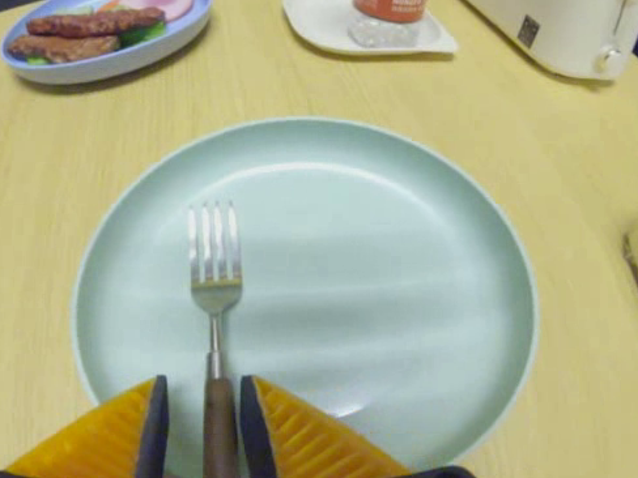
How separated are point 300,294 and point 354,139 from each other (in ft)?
0.34

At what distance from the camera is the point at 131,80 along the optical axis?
0.963 ft

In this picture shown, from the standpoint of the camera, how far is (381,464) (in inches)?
3.77

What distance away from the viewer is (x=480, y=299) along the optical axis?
202 mm

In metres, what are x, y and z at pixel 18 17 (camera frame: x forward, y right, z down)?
(0.358, -0.361, -0.323)

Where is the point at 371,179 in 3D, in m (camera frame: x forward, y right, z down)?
(0.237, 0.031, -0.038)

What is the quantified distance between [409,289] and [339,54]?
0.24m

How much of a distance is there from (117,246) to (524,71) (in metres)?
0.39

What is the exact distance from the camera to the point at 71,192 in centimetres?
22.6

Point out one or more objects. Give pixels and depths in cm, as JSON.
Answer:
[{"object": "fork", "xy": [216, 337], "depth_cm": 17.5}]

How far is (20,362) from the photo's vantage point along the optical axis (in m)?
0.16

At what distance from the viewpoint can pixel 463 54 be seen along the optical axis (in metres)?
0.34

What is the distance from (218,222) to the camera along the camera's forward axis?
0.706 ft

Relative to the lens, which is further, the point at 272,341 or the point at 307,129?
the point at 307,129

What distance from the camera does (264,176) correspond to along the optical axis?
23.3 cm

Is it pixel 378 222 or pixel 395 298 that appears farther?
pixel 378 222

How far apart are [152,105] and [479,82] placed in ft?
0.89

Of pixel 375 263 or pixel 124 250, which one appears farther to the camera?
pixel 375 263
